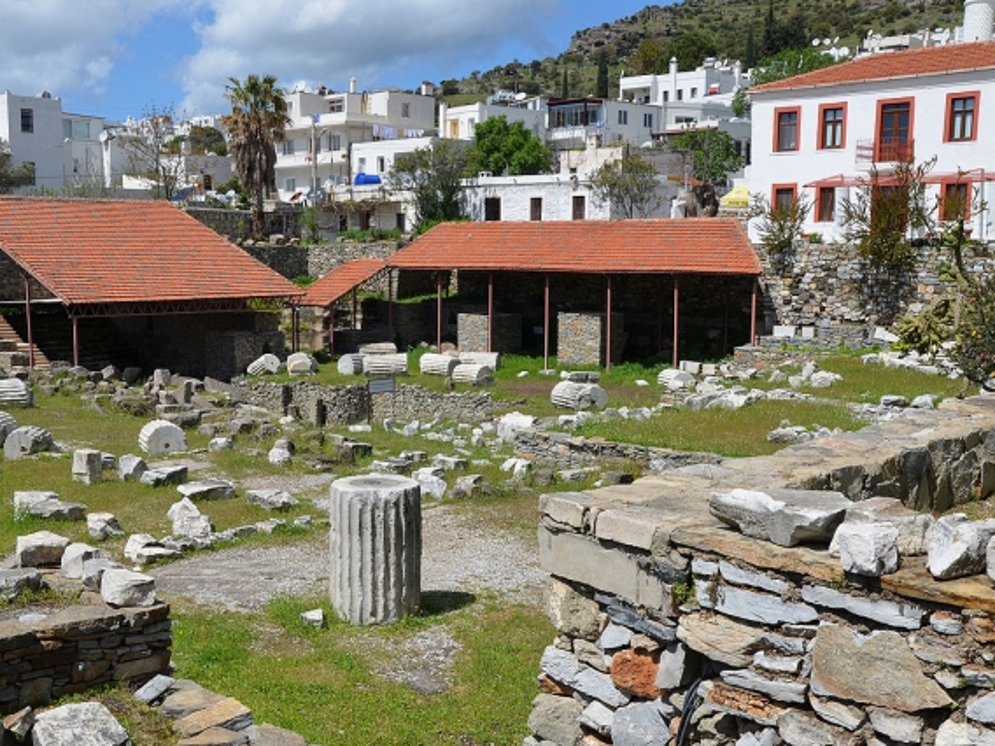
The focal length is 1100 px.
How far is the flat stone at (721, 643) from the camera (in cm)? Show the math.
Edge pixels: (678, 624), (754, 651)
True size ≈ 36.4 cm
Apparent size = √((754 - 678)² + (651 - 624)²) = 81 px
Depth = focal length × true size / apparent size = 1100 × 36.4 / 81 = 494.3 cm
